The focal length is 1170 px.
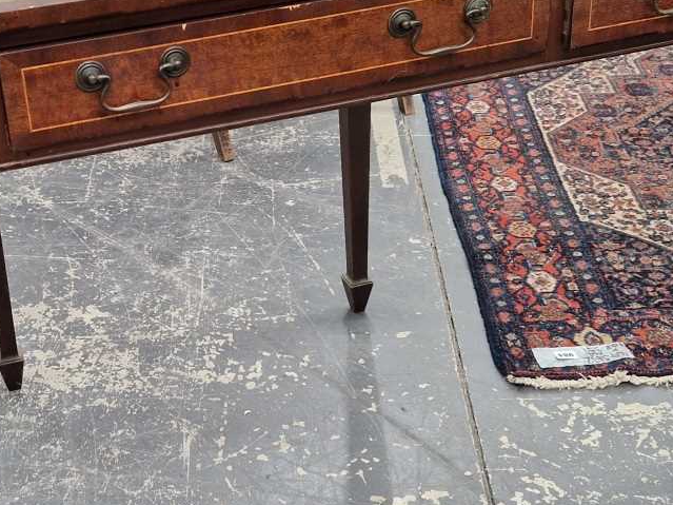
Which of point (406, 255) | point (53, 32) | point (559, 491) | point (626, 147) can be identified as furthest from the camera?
point (626, 147)

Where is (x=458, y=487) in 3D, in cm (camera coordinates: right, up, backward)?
(20, -40, -206)

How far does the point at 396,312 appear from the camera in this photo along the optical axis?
253 cm

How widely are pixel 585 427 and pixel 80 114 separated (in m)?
1.22

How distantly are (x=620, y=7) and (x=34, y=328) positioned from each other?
1430 millimetres

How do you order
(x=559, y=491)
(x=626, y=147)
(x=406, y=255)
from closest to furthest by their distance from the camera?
(x=559, y=491), (x=406, y=255), (x=626, y=147)

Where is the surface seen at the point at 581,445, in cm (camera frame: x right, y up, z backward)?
(43, -34, -216)

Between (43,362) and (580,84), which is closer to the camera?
(43,362)

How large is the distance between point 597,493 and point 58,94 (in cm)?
119

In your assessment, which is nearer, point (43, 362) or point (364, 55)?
point (364, 55)

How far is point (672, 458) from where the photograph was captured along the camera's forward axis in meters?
2.14

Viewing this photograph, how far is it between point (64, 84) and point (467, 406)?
1179 millimetres

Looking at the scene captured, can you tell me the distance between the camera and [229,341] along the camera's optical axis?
244 centimetres

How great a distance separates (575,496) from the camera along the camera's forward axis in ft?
6.70

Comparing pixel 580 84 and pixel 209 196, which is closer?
pixel 209 196

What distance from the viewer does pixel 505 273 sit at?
2.67m

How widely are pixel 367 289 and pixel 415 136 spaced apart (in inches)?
37.7

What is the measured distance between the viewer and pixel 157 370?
2.35 metres

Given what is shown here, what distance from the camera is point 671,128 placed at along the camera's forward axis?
337cm

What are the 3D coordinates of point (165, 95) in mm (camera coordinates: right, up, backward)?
(-204, 188, -1388)

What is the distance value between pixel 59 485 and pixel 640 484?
99cm

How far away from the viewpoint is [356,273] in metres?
2.49

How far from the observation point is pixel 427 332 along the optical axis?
97.3 inches
